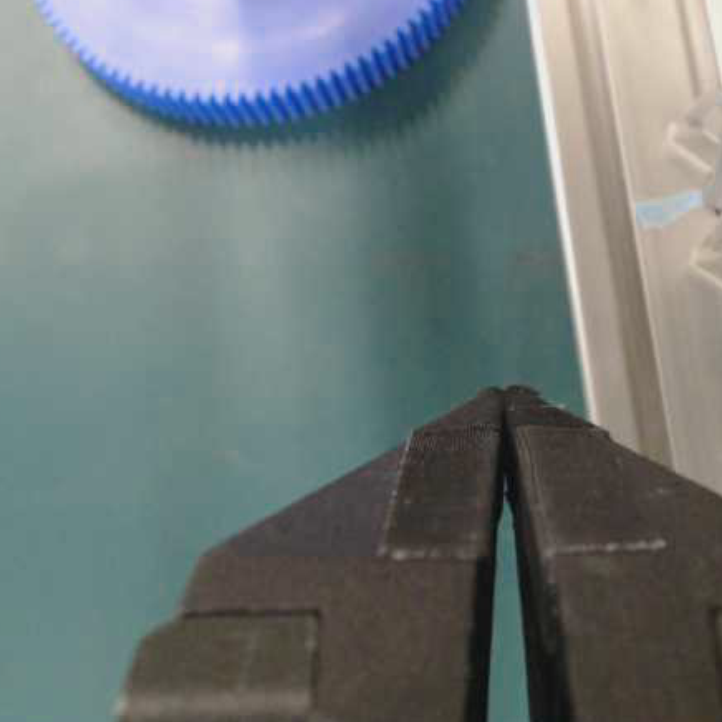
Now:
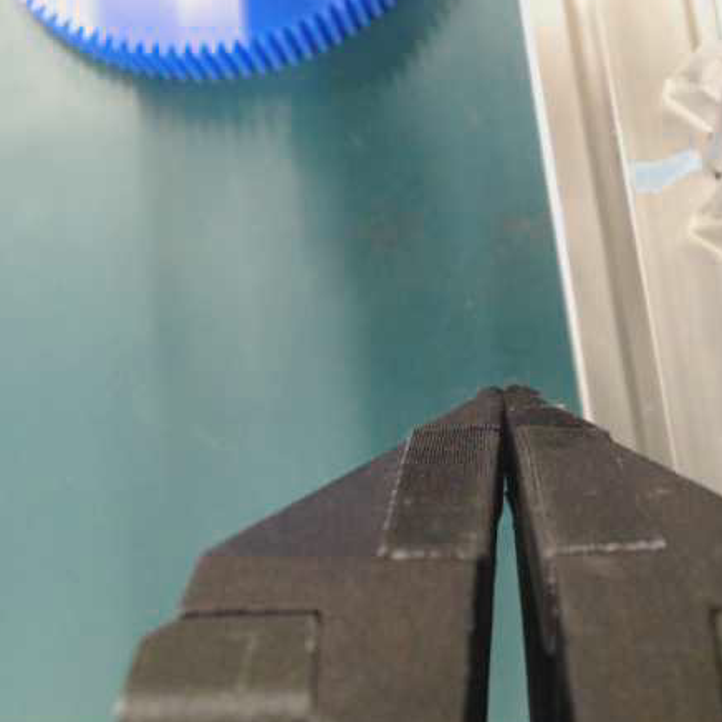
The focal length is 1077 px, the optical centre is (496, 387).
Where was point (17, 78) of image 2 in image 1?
[66, 122]
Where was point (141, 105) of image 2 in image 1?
[183, 148]
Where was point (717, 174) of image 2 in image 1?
[717, 211]
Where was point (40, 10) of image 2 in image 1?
[90, 60]
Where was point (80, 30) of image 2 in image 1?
[127, 79]
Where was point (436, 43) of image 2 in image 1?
[456, 93]
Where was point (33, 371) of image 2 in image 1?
[73, 392]
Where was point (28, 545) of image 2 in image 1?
[64, 555]
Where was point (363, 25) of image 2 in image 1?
[390, 76]
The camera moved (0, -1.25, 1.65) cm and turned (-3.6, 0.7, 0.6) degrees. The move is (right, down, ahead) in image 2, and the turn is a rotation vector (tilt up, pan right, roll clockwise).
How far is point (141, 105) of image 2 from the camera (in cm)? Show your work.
Match in image 1: (183, 148)
Lens distortion: small
Without the rotation = (183, 148) rotated by (3.6, -0.7, -0.6) degrees = (161, 78)
Disparity in y = 78 - 105 = -27 px
Pixels from centre = 78 - 387 = -309 px
Depth = (focal length · move down - pixels from centre · move ahead) / disparity = (1077 · (-1.25) - (-309) · 1.65) / (-27) = (-1346.25 - (-509.85)) / (-27) = -836.4 / (-27) = 31.0 cm
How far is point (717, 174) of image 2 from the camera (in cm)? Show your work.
Match in image 1: (717, 211)
Lens distortion: small
Without the rotation = (717, 211) rotated by (3.6, -0.7, -0.6) degrees = (704, 139)
Disparity in y = 139 - 174 = -35 px
Pixels from centre = 139 - 387 = -248 px
Depth = (focal length · move down - pixels from centre · move ahead) / disparity = (1077 · (-1.25) - (-248) · 1.65) / (-35) = (-1346.25 - (-409.2)) / (-35) = -937.05 / (-35) = 26.8 cm
